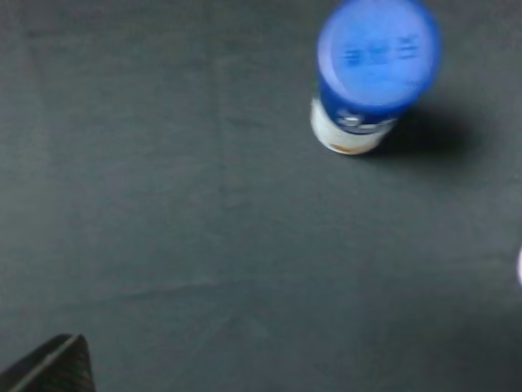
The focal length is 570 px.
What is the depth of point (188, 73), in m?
0.40
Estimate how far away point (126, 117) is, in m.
0.40
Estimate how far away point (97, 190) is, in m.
0.40
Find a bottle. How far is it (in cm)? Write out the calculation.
Location: (377, 51)
Edge pixels: (317, 70), (430, 82)
Span in the image = √((430 − 317)² + (82 − 70)²) = 114 px
True span ≈ 4.8 cm
Depth = focal length × true span ÷ span in the image = 570 × 4.8 ÷ 114 = 24.0 cm
